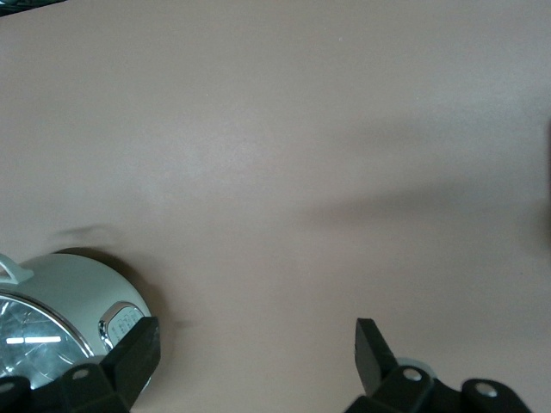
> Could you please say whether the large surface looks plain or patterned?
It looks plain and smooth, with a slight sheen and no obvious pattern.
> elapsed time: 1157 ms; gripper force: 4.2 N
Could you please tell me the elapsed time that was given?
1157 ms
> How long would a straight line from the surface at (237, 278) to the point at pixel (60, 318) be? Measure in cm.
20.9 cm
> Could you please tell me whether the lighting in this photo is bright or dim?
The lighting is fairly soft and somewhat dim, with gentle shadows on the surface.
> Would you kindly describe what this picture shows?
A plain greyish-beige surface is seen from above, with a pale green rounded appliance with a shiny clear top at the lower left and black gripper fingers along the bottom edge.
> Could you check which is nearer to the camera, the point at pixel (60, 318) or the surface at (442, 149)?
the point at pixel (60, 318)
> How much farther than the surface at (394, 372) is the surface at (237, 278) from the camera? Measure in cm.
35.3 cm
